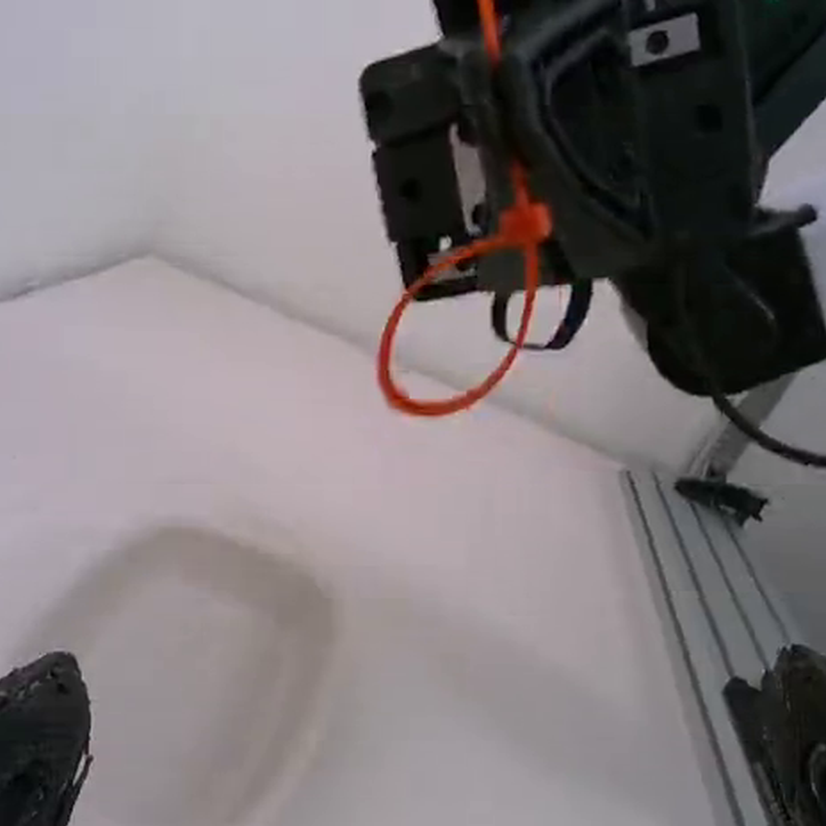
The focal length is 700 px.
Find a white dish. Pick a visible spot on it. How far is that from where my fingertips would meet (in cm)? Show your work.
Where the fingertips would meet: pixel (428, 686), depth ≈ 9.5 cm
White dish: pixel (194, 657), depth ≈ 38.1 cm
Forward = object depth - fingertip depth = 38.1 - 9.5 = 28.6 cm
Right of the fingertips ≈ -12.7 cm
Down from the fingertips ≈ 8.9 cm
Straight-line distance = √(forward² + right² + down²) = √(28.6² + (-12.7)² + 8.9²) = 32.5 cm
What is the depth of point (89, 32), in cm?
63.1
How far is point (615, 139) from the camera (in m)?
0.169
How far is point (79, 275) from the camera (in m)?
0.780
